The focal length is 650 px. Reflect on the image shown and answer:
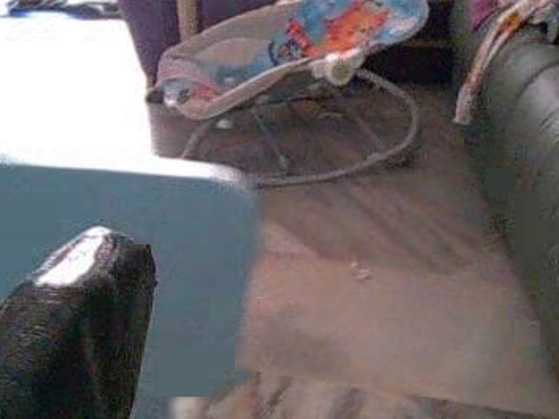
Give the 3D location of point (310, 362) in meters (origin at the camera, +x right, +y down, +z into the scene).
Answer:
(0.053, 0.254, 1.055)

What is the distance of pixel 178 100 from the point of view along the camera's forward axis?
4.511 feet

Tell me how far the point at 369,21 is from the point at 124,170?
1196mm

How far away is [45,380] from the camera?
6.5 cm

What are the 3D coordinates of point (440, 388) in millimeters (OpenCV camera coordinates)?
(261, 289, 1016)

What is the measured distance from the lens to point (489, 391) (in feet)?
3.316

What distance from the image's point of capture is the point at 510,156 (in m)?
1.091

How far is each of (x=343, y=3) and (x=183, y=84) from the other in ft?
1.512

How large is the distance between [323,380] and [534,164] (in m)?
0.480

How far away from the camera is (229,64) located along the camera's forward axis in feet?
5.110

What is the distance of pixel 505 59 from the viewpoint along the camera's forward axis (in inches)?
46.13

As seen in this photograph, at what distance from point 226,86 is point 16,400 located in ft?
4.890

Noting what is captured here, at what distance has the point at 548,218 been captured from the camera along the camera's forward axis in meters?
0.929

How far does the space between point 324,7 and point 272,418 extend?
1.031 metres

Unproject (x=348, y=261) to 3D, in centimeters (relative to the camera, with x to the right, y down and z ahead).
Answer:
(13.9, 10.3, 125.9)

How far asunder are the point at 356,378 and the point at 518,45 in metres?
0.671

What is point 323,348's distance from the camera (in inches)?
42.40

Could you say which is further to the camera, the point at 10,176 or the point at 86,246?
the point at 10,176

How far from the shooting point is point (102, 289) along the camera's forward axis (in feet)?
0.263
